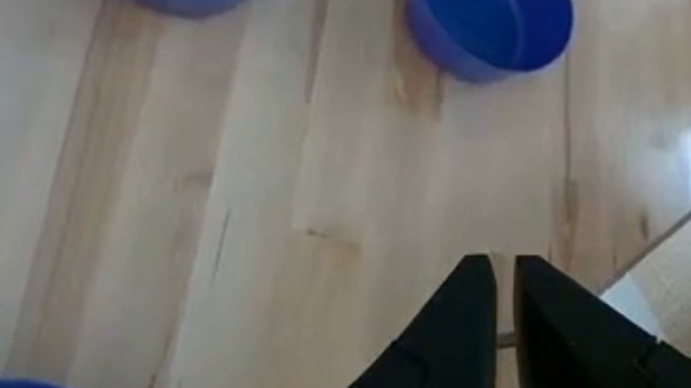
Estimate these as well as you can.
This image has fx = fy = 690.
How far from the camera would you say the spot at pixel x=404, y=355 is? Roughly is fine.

about 7 centimeters

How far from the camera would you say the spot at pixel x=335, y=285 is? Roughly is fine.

about 40 centimeters

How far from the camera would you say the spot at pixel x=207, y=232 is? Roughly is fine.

about 39 centimeters

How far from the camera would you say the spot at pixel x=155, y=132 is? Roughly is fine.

about 39 centimeters

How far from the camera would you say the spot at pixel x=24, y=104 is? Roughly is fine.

about 38 centimeters

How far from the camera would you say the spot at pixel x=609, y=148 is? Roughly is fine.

about 50 centimeters

